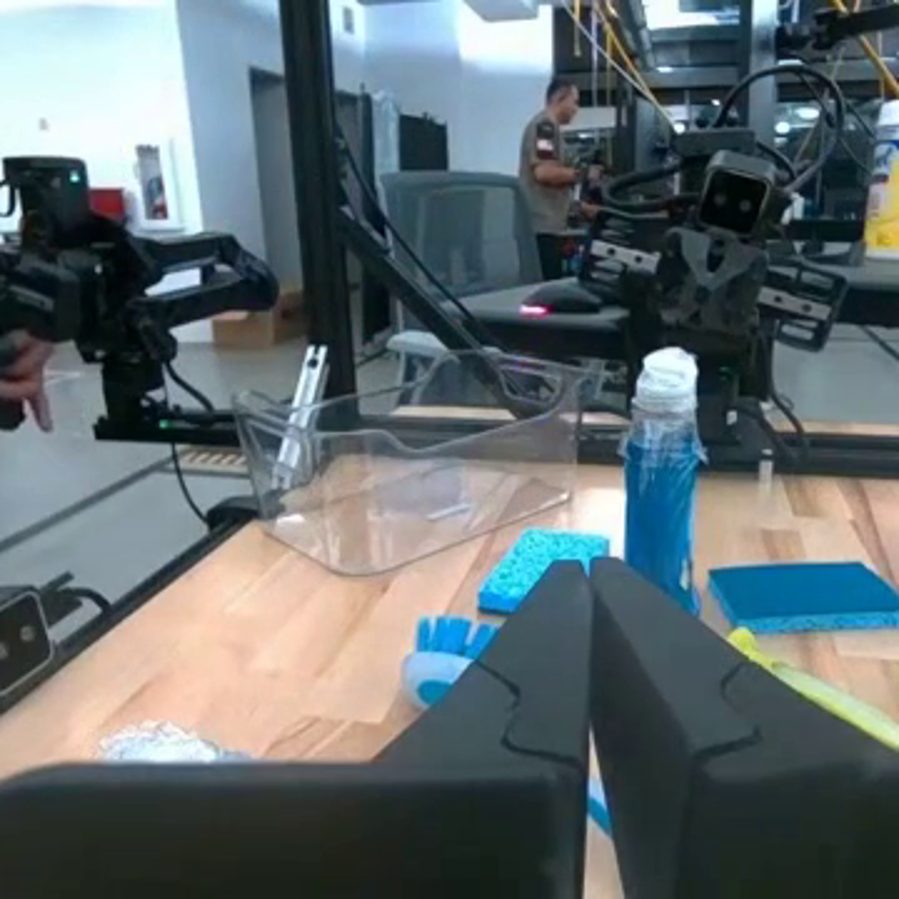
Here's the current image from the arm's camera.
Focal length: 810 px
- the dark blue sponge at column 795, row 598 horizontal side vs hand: Right.
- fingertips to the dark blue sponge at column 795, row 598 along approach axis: 33.6 centimeters.
